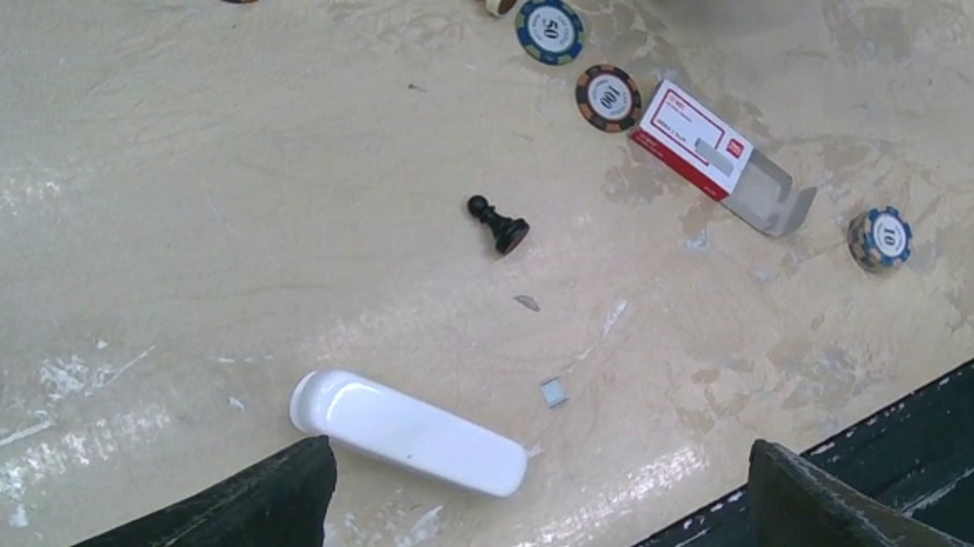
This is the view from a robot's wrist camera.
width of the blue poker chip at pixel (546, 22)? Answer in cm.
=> 4.0 cm
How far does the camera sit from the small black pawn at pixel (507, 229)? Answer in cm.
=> 36.0 cm
